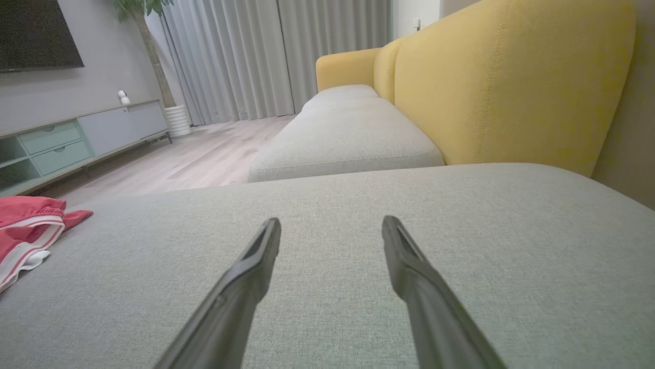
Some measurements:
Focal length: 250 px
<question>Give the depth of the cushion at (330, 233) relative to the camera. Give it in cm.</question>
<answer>29.9 cm</answer>
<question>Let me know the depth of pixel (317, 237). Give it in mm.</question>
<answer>296 mm</answer>
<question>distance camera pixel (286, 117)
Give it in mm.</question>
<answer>3580 mm</answer>
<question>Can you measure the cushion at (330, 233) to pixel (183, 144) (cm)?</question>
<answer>306.2 cm</answer>
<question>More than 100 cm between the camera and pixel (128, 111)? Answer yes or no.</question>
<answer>Yes</answer>
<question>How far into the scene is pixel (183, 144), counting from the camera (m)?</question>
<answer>2.802 m</answer>
